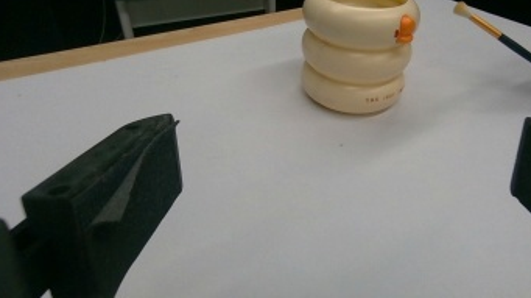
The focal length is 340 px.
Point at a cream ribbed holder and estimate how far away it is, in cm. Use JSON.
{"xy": [358, 46], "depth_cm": 27.3}
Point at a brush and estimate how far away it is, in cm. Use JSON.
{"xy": [495, 36], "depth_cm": 33.9}
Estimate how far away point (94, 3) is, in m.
1.429
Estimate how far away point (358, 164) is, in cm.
26.5
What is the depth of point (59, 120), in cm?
28.6
